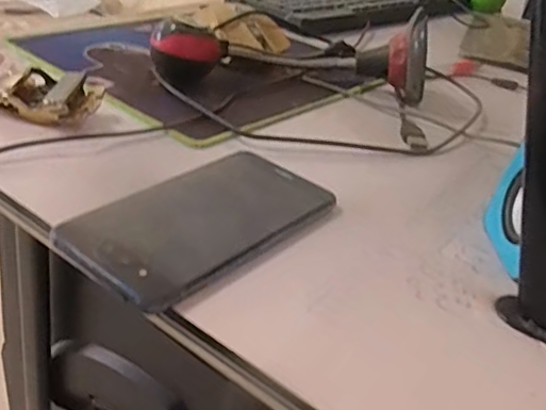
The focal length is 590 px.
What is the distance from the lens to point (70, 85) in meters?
0.386

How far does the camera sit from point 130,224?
0.946ft

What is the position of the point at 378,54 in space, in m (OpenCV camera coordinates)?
(0.090, -0.130, 0.537)

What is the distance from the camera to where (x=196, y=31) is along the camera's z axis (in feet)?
1.518

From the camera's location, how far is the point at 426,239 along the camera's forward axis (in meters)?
0.346

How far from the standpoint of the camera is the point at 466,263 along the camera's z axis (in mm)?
333

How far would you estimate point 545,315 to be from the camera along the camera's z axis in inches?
11.33

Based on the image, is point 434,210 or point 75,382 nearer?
point 434,210

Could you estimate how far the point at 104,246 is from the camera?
10.62 inches

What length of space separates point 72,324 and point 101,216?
0.336 m

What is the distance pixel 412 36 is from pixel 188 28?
18.2 centimetres

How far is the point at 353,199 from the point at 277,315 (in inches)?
4.92

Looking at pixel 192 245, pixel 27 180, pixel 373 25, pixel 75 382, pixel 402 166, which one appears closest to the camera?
pixel 192 245

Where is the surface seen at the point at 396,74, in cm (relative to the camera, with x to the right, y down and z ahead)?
(10.1, -10.8, 51.6)

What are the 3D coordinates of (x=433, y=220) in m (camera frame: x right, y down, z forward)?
(0.093, 0.010, 0.364)

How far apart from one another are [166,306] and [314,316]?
6.7cm

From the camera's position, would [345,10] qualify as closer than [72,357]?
No

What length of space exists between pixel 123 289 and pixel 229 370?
0.186ft

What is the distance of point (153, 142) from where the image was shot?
38.9 cm

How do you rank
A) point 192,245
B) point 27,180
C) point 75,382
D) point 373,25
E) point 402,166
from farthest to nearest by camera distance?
point 373,25, point 75,382, point 402,166, point 27,180, point 192,245

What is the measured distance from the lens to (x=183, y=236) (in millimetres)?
288

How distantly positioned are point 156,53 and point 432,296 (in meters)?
0.288

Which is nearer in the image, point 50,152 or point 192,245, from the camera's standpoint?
point 192,245
